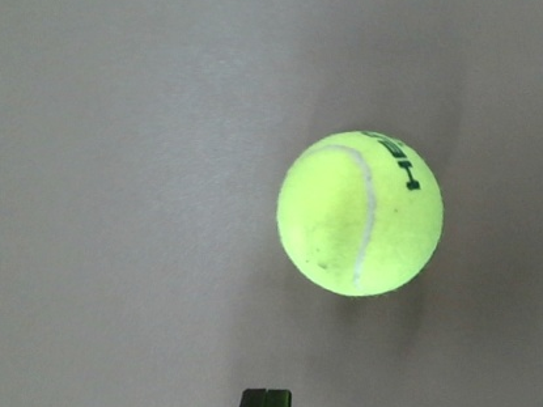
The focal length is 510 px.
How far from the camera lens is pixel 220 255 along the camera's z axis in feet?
0.80

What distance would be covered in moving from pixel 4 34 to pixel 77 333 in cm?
14.6

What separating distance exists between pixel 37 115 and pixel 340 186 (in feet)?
0.51

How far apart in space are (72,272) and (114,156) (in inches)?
2.40

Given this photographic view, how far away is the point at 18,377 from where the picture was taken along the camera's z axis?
25.8cm

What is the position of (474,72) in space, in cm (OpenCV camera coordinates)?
(9.2, -5.9, 22.8)

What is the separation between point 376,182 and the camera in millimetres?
179

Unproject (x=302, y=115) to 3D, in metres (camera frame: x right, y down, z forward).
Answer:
(0.015, -0.040, 0.236)

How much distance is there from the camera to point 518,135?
229 millimetres

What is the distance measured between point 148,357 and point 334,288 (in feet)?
0.37

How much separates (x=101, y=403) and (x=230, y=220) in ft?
0.38

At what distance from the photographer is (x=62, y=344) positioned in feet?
0.83

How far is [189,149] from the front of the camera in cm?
24.2

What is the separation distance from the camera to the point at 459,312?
0.24m

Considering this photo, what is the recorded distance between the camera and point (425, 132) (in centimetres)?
23.2

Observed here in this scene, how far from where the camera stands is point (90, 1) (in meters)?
0.24

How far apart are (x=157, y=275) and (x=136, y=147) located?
6.2 cm

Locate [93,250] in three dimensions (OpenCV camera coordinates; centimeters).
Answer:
(-8.6, 2.3, 24.9)
